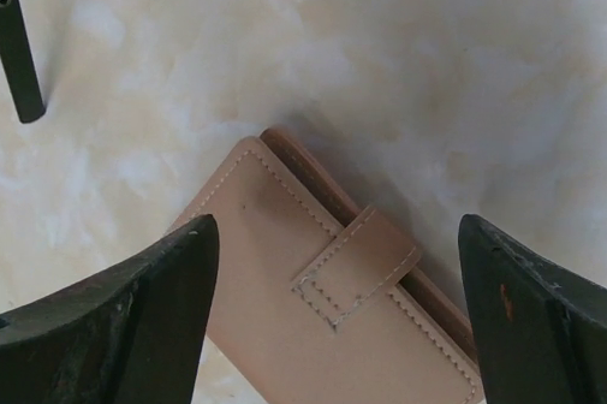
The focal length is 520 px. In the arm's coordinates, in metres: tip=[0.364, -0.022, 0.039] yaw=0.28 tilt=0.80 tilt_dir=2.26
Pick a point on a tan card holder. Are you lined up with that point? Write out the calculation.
Tan card holder: at (335, 327)
Going straight down, the gripper lands at: (346, 220)
Error right in the image ≈ -0.004 m
Error up in the image ≈ -0.035 m
Image right, in the arm's axes = (cos(yaw), sin(yaw)) = (cos(0.28), sin(0.28)) = (0.961, 0.276)
Image up, in the arm's axes = (-sin(yaw), cos(yaw)) = (-0.276, 0.961)
Move = error right · image right + error up · image up = -0.004 · (0.961, 0.276) + (-0.035) · (-0.276, 0.961) = (0.006, -0.035) m
Goal = tip + move = (0.364, -0.022) + (0.006, -0.035) = (0.370, -0.057) m
Distance to move = √(0.006² + (-0.035)²) = 0.036 m
Lined up (within 0.02 m)? 0.036 ≥ 0.02, so no
